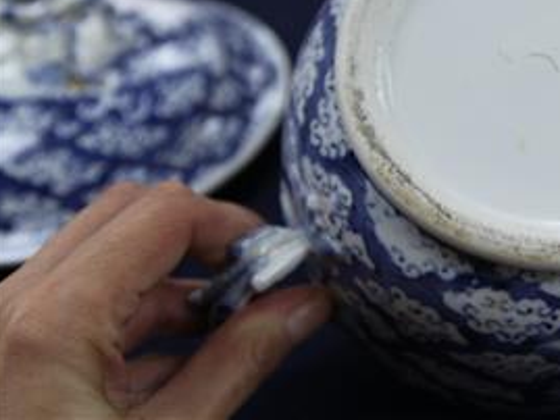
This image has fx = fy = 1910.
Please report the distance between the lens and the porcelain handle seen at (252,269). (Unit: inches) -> about 24.6 inches
